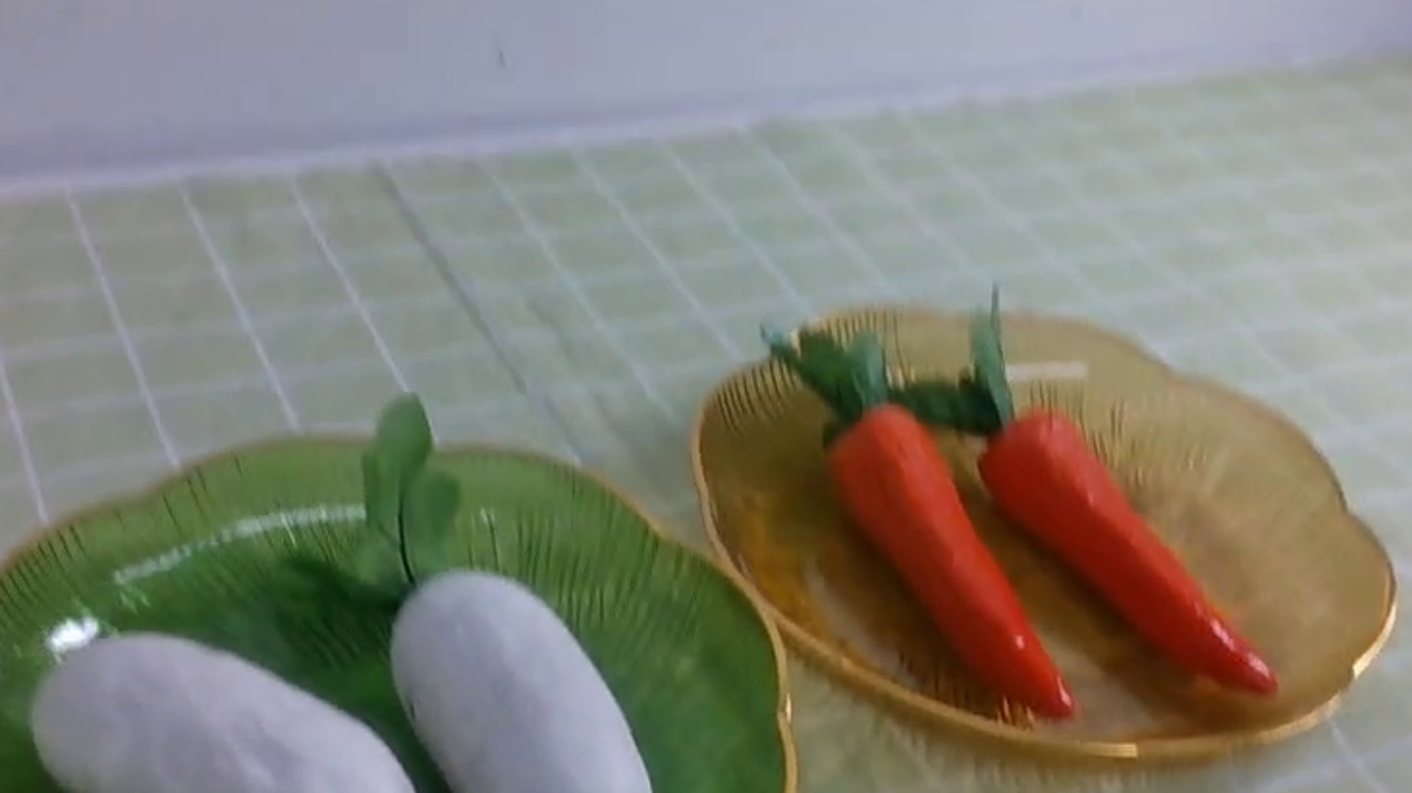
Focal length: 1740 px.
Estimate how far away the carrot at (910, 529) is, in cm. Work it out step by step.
Real size ~ 3.3 cm
Endpoints: (878, 547), (961, 502)
Apparent size = sqrt((961 - 878)**2 + (547 - 502)**2) = 94 px
Distance from the camera = focal length * real size / apparent size = 1740 * 3.3 / 94 = 61.1 cm
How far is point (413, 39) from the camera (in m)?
0.822
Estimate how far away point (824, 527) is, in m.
0.645
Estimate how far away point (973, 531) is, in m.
0.620
